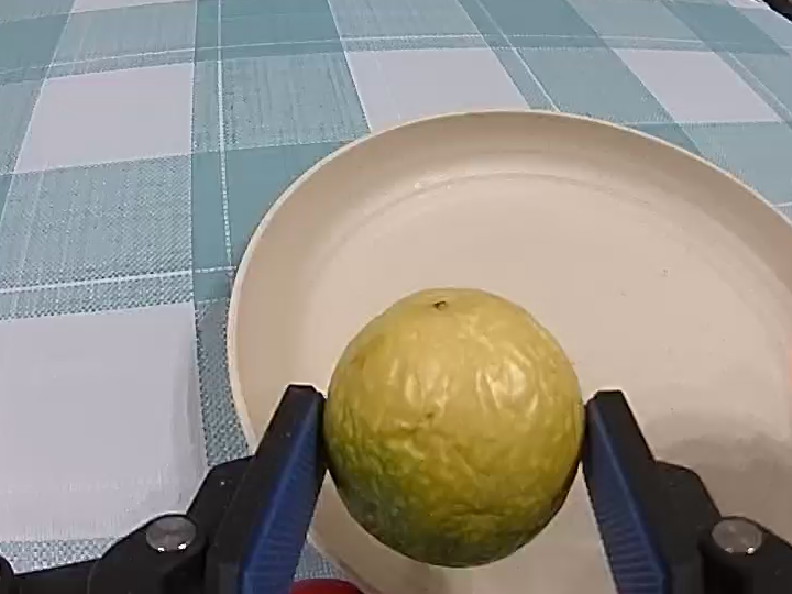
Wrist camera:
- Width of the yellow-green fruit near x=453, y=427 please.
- 0.043 m
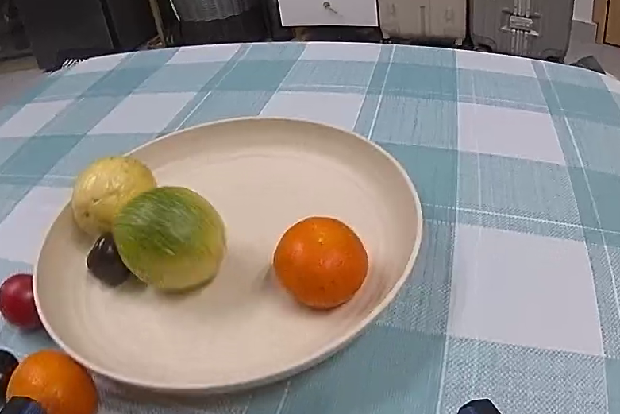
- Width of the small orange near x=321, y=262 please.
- 0.039 m
